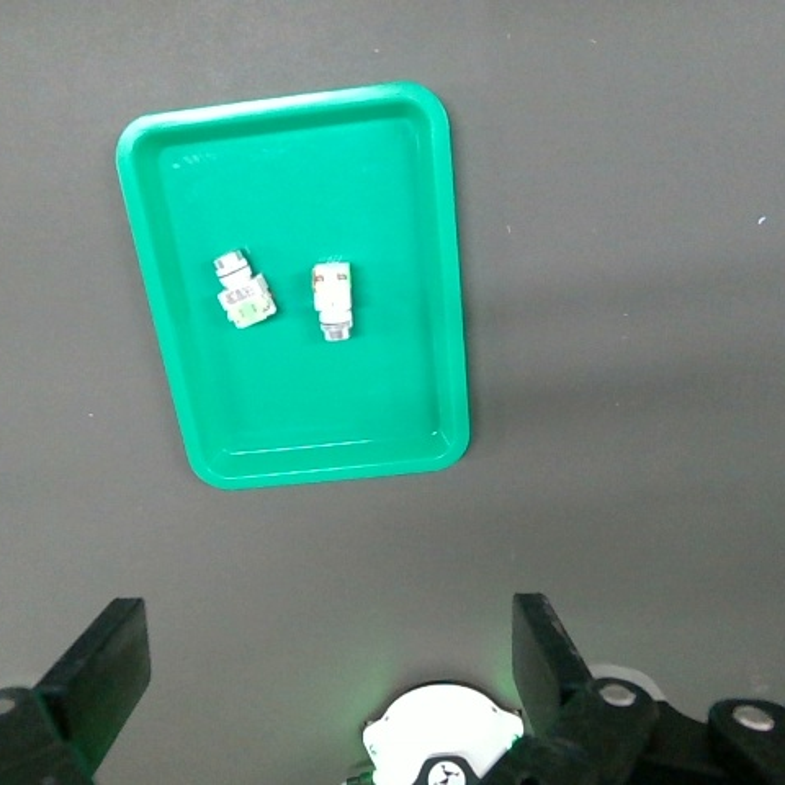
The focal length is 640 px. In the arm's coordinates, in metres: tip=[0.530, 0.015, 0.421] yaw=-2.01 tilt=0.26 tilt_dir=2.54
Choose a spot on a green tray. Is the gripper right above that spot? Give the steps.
Green tray: pixel (300, 180)
Spot straight below the gripper: (379, 308)
Gap right in the picture: about -0.065 m
Gap up in the picture: about 0.110 m
Picture right, in the arm's axes = (cos(yaw), sin(yaw)) = (cos(-2.01), sin(-2.01)) = (-0.425, -0.905)
Picture up, in the arm's axes = (-sin(yaw), cos(yaw)) = (0.905, -0.425)
Move = gap right * picture right + gap up * picture up = -0.065 * (-0.425, -0.905) + 0.110 * (0.905, -0.425) = (0.127, 0.012) m
Target = tip + move = (0.530, 0.015) + (0.127, 0.012) = (0.657, 0.027) m
Distance to move = sqrt(0.127^2 + 0.012^2) = 0.128 m
Lined up (within 0.02 m)? 0.128 >= 0.02, so no
